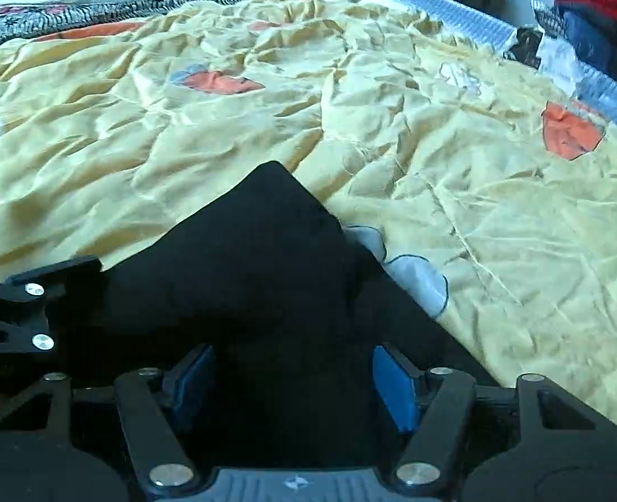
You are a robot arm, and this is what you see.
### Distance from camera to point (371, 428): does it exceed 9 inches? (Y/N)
N

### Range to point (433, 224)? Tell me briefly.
It's roughly 9.7 inches from the lens.

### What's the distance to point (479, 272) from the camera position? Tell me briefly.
Approximately 8.7 inches.

